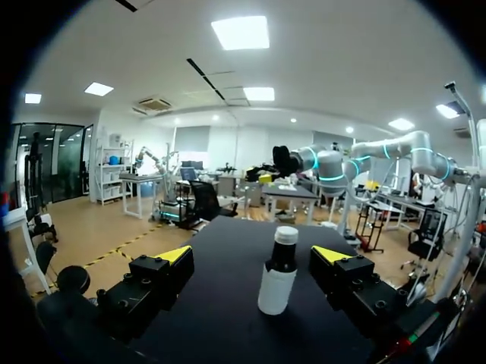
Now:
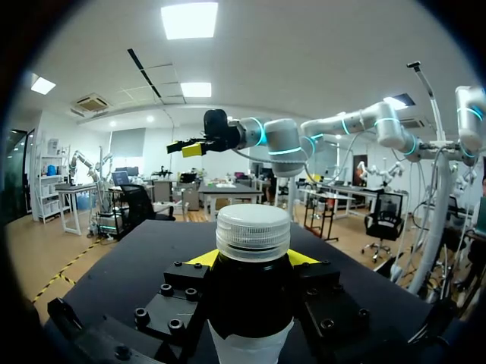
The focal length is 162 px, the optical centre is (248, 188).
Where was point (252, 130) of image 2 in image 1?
[308, 159]
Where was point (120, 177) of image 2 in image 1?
[187, 172]
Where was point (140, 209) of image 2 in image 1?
[205, 202]
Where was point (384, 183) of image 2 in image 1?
[435, 199]
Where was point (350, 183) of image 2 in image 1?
[406, 193]
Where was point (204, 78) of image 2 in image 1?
[266, 84]
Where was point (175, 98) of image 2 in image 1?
[239, 101]
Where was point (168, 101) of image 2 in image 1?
[232, 103]
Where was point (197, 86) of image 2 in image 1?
[260, 91]
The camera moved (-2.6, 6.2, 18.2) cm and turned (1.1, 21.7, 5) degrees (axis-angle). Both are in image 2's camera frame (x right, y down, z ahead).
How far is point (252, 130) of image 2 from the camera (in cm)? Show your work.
In image 1: (308, 159)
Lens distortion: small
With the camera's turn undone = (308, 159) rotated by (-1.1, -21.7, -5) degrees = (242, 162)
Disparity in y = 162 − 130 = 32 px
Pixels from centre = 162 − 188 = -26 px
Depth = (focal length × move down − pixels from centre × move ahead) ÷ disparity = (162 × 6.2 − (-26) × 18.2) ÷ 32 = (1004.4 − (-473.2)) ÷ 32 = 1477.6 ÷ 32 = 46.2 cm
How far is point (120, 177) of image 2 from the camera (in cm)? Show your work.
In image 1: (187, 172)
Lens distortion: too large to triangulate
Depth ≈ 169.5 cm
